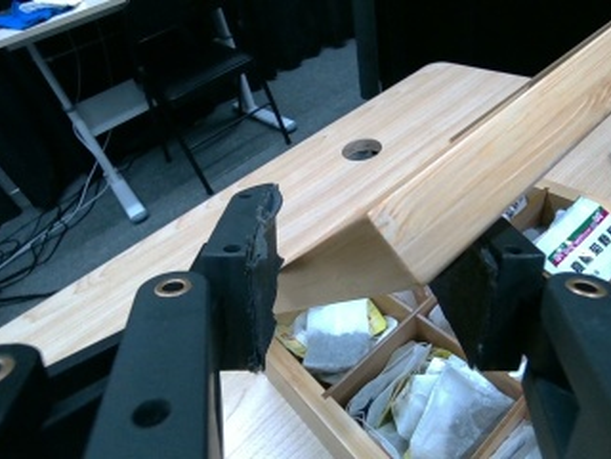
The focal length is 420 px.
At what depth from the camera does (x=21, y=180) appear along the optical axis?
75.00 inches

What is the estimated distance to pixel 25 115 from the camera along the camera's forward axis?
1846 mm

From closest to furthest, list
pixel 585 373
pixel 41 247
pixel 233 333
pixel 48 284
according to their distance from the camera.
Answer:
1. pixel 585 373
2. pixel 233 333
3. pixel 48 284
4. pixel 41 247

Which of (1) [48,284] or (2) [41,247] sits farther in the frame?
(2) [41,247]

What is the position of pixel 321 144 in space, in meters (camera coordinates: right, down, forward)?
(0.022, -0.112, 0.545)

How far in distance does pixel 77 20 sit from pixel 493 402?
1737mm

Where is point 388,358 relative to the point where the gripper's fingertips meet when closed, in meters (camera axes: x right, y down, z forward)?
(0.030, 0.068, 0.113)

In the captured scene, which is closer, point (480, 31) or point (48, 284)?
point (480, 31)

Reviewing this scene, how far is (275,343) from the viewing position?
243 mm

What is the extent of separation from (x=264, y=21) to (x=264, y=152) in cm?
101.4

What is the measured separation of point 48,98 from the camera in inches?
73.46

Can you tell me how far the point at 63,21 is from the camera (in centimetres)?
143.8

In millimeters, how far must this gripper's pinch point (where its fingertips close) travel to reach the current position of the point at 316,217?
327

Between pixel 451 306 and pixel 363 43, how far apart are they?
1447 millimetres

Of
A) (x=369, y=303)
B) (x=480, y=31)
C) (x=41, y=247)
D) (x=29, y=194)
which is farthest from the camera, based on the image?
(x=29, y=194)

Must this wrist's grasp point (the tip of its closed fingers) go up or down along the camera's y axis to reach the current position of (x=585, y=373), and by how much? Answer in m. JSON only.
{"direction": "down", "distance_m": 0.019}

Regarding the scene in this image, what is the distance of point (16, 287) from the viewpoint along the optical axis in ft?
5.296

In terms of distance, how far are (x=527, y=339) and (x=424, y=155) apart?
41.6cm

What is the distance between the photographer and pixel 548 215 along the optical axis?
28.7 cm

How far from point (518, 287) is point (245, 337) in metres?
0.055

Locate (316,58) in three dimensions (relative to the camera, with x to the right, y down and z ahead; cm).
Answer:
(7.3, -112.5, 272.5)

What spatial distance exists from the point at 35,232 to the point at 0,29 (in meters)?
0.818

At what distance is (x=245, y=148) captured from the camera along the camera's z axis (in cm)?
199.0

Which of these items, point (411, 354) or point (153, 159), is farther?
point (153, 159)

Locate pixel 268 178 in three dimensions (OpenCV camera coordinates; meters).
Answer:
(-0.045, -0.062, 0.515)

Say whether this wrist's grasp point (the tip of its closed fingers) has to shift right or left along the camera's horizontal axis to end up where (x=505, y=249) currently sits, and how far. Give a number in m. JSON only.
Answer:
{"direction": "right", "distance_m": 0.023}

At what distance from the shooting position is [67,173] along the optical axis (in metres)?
2.086
